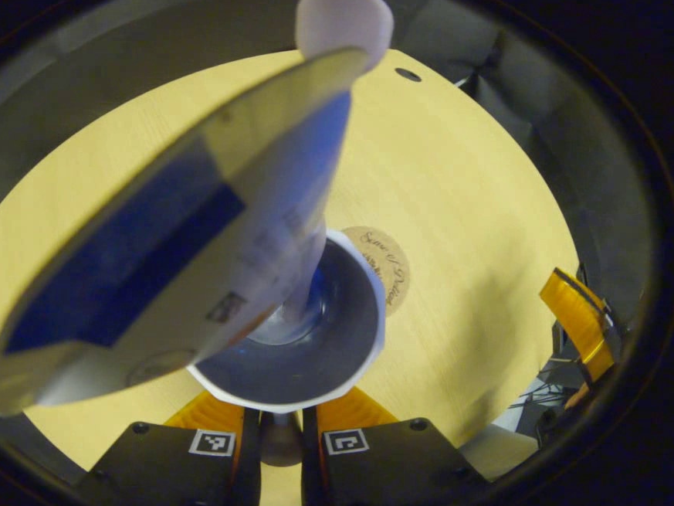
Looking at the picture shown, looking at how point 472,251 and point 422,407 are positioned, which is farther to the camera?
point 472,251

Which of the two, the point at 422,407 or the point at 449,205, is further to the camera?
the point at 449,205

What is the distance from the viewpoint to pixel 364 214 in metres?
0.26

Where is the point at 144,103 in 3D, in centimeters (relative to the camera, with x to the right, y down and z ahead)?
(-26.0, -26.2, 21.5)

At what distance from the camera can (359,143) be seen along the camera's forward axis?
0.915ft

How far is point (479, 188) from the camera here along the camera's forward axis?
0.31 m

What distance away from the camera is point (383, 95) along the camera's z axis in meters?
0.32

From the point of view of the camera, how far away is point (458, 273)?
0.27 m

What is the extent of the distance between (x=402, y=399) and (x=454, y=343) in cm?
9.0

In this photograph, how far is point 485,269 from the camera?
0.28 metres

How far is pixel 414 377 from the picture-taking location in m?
0.23

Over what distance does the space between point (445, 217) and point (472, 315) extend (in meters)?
0.14

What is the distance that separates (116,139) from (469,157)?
510mm

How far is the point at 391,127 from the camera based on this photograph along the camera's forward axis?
300 mm

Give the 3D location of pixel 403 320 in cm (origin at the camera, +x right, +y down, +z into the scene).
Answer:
(7.0, 7.5, 23.8)

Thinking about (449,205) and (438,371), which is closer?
(438,371)

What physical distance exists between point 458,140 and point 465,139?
2.2 cm

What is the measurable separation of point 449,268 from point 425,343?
0.317 ft

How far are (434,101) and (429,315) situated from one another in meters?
0.41

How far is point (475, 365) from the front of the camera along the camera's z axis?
0.818 ft

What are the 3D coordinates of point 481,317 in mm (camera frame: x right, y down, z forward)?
(187, 85, 263)
